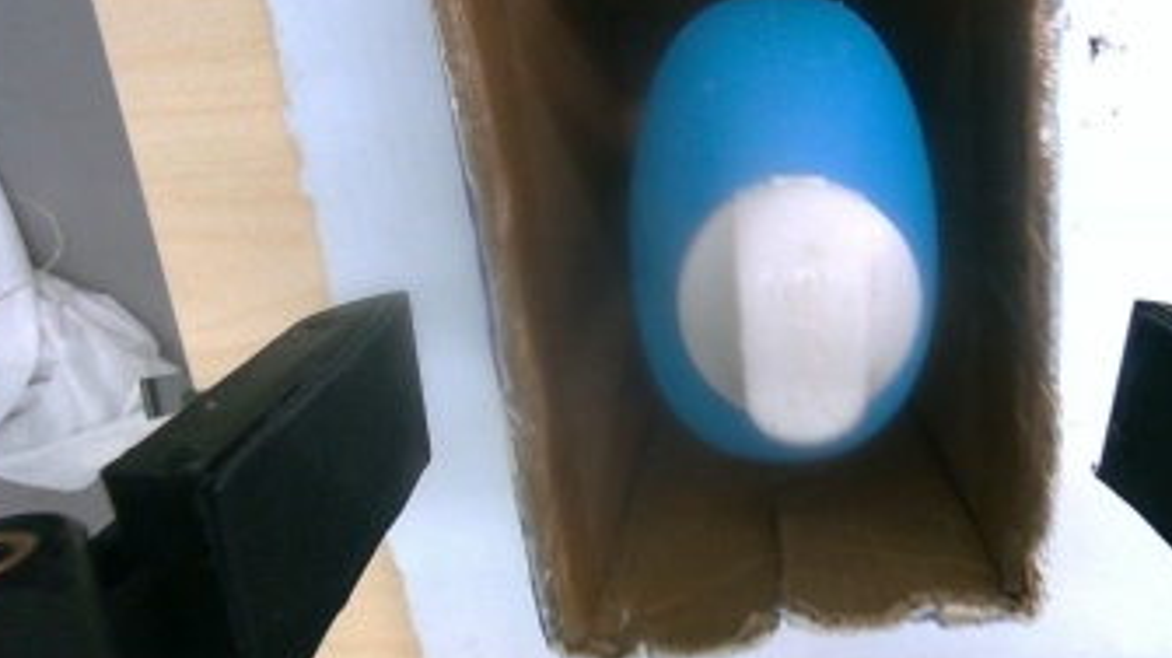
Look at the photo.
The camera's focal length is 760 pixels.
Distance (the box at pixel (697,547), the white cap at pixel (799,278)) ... 8.1 centimetres
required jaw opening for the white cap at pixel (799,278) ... 4.0 centimetres
